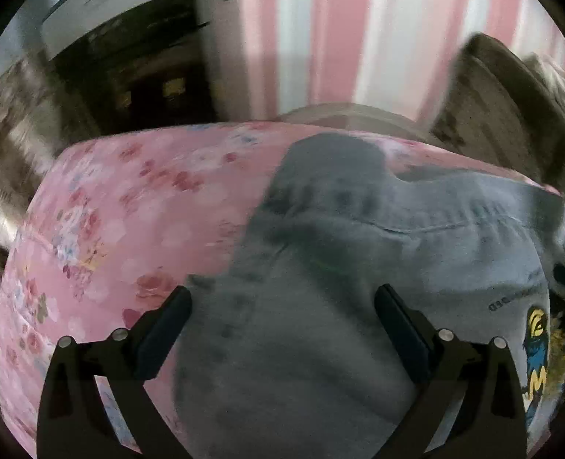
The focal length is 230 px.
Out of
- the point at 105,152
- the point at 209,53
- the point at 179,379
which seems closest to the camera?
the point at 179,379

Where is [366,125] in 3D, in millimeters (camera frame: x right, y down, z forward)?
(261, -321, 619)

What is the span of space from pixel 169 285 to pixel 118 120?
488mm

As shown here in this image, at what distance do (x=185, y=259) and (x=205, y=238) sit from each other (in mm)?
21

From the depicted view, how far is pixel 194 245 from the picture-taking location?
152 millimetres

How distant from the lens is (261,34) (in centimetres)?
44.3

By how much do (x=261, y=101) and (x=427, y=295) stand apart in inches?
28.38

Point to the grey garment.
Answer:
(317,320)

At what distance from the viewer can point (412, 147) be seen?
8.27 inches

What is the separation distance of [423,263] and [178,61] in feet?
1.440

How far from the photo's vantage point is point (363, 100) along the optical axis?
1.990 feet

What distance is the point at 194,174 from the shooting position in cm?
18.6

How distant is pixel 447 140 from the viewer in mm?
574

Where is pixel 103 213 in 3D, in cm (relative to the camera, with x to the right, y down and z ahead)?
(-17.1, -1.5, 16.6)

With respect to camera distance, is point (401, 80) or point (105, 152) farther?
point (401, 80)

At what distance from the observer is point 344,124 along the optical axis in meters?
0.627

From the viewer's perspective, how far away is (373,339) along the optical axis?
0.104 metres

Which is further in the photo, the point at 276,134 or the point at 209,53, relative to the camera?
the point at 209,53

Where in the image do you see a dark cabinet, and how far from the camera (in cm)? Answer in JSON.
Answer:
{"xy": [133, 73], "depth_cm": 28.1}
